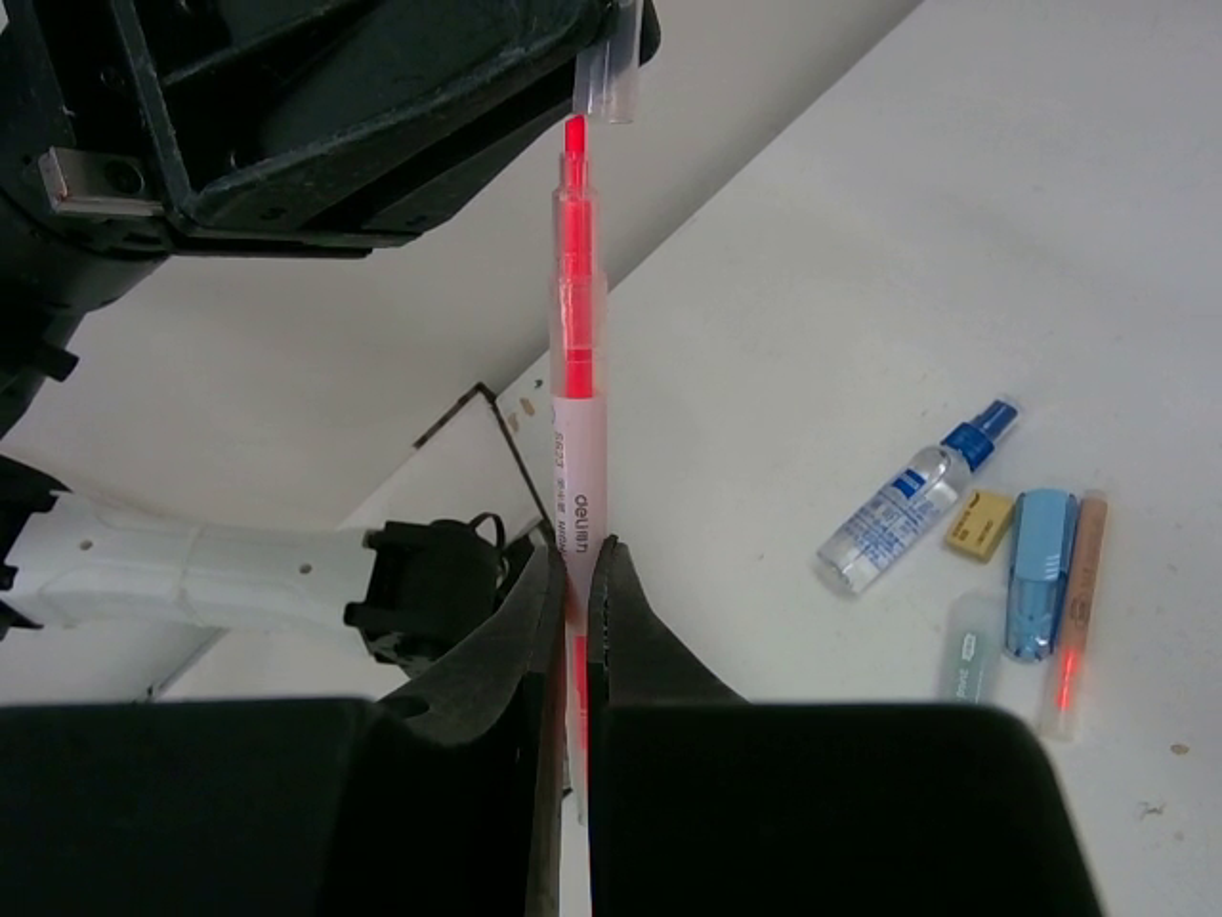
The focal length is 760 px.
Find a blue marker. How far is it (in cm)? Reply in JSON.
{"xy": [1045, 514], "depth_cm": 36.1}
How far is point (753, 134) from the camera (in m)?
0.685
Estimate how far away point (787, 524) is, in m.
0.460
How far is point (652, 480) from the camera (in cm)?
54.5
